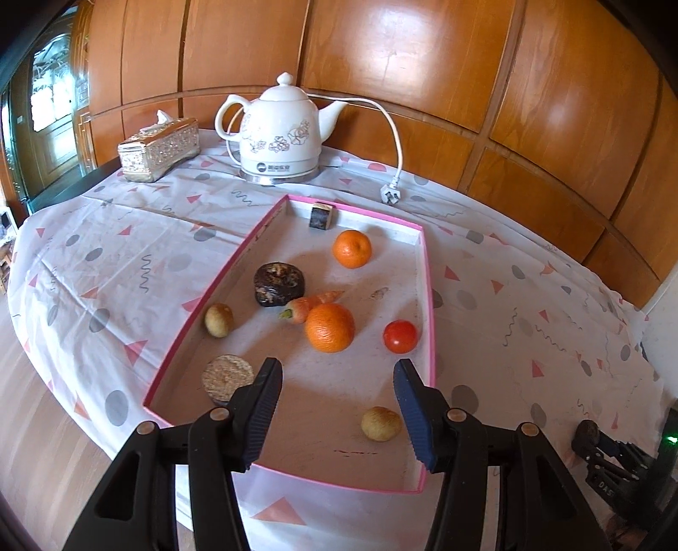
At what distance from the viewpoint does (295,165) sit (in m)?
0.39

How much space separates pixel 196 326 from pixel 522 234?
22.69 inches

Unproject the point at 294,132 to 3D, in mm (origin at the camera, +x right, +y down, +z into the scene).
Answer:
(-66, -255, 346)

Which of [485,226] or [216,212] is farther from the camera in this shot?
[485,226]

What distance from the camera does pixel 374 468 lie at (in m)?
0.15

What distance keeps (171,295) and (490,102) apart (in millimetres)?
574

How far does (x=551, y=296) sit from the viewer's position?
0.34 metres

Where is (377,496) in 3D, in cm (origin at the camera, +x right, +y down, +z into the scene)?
(2.8, 13.7, 13.7)

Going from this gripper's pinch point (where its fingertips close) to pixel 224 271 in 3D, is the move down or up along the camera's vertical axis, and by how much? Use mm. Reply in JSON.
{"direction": "up", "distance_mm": 56}

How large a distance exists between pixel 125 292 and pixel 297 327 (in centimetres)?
19.8

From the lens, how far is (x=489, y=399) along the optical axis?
19.9cm

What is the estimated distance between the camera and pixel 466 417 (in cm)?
7.1

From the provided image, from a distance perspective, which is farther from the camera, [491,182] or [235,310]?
[491,182]

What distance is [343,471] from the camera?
5.73 inches

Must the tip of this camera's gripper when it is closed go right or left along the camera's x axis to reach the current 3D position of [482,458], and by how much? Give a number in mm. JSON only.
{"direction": "right", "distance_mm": 40}

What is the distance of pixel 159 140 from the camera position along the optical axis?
14.02 inches

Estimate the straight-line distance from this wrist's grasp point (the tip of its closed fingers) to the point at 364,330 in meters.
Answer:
0.10

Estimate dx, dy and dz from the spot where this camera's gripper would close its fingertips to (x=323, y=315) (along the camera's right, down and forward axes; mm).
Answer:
(-9, -20, 58)

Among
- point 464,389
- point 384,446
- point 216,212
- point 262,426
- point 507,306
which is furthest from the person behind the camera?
point 216,212

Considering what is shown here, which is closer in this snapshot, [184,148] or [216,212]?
[216,212]

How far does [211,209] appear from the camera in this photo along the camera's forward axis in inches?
13.07

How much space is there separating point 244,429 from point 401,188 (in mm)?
490

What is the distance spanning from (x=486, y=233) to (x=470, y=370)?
0.31 metres

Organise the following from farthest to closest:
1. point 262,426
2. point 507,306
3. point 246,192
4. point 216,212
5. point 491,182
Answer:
point 491,182, point 246,192, point 216,212, point 507,306, point 262,426

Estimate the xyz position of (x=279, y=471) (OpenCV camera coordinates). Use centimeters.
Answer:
(-3.2, 9.7, 11.8)

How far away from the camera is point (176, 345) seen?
160 millimetres

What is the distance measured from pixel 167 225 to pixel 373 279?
288mm
